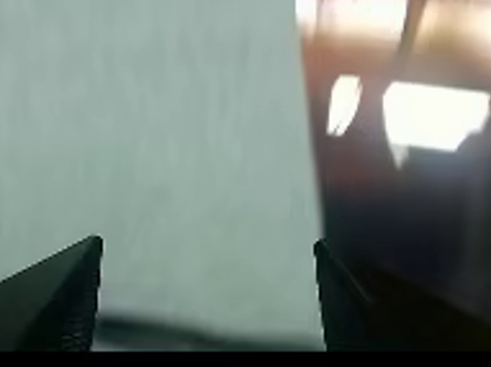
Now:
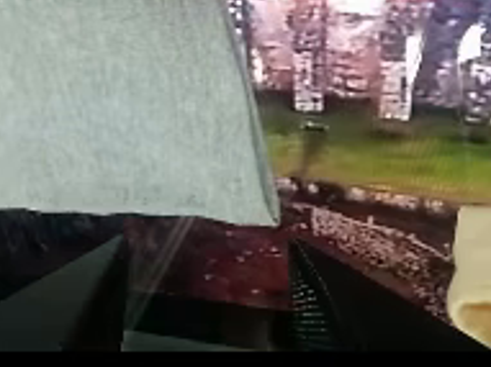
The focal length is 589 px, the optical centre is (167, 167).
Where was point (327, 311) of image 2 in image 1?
on the gripper
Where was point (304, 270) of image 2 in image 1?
on the gripper
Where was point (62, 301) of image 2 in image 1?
on the gripper
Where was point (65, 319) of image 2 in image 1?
on the gripper
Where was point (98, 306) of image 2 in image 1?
on the gripper
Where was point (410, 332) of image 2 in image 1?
on the gripper
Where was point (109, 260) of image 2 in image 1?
on the gripper
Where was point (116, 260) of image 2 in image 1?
on the gripper
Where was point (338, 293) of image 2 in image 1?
on the gripper
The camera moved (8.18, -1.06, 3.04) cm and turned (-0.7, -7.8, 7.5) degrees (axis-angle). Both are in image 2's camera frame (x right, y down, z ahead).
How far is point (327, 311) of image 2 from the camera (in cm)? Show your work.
Same point in image 1: it moves with the camera, so can't triangulate
Depth ≈ 13.6 cm
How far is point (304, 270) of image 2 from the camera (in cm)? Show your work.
Same point in image 1: it moves with the camera, so can't triangulate
Depth ≈ 15.6 cm
